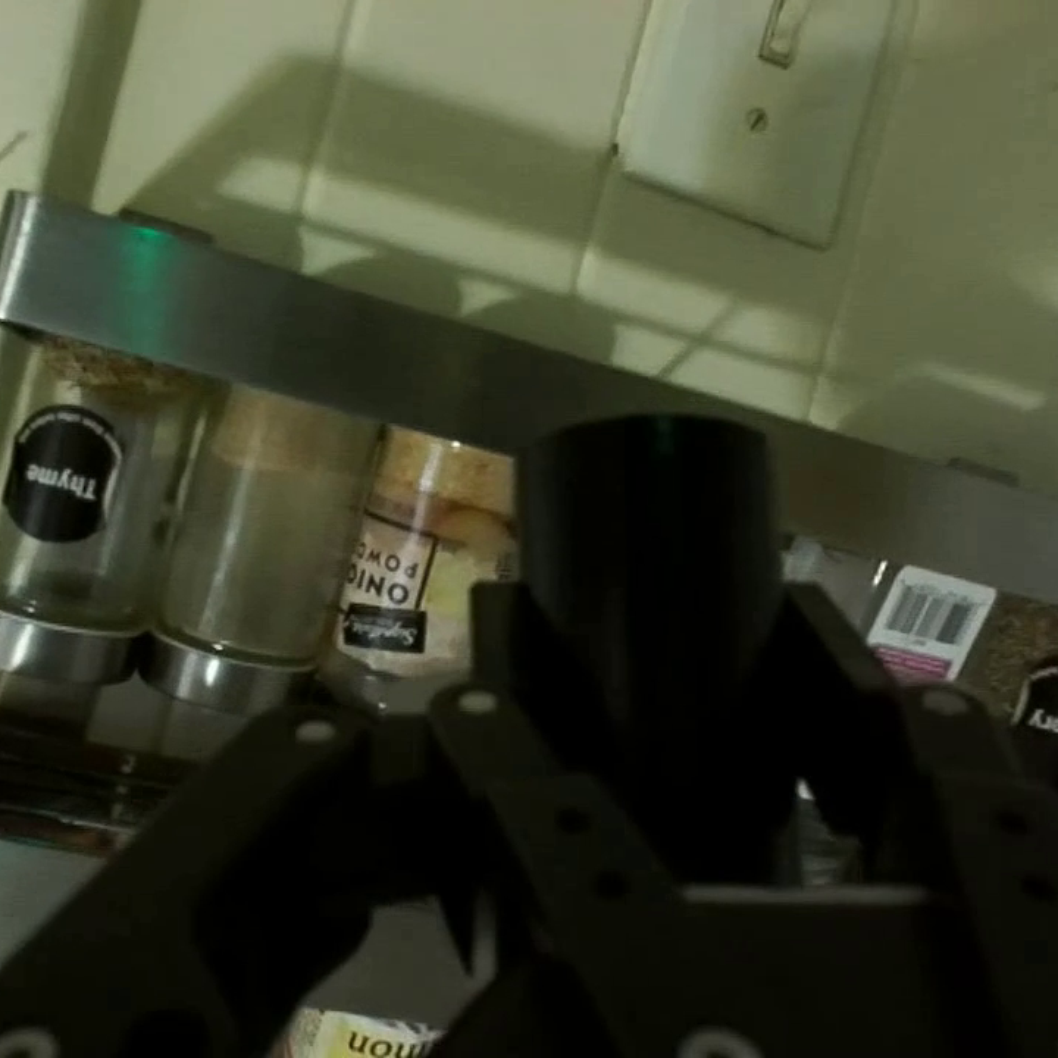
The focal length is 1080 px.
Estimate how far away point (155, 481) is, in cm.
25.5
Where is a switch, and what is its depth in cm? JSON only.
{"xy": [758, 103], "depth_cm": 32.0}
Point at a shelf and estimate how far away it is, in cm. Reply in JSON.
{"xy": [319, 335], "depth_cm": 21.4}
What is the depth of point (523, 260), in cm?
31.1
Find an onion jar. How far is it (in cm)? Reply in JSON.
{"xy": [416, 572], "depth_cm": 26.1}
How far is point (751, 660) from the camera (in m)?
0.140
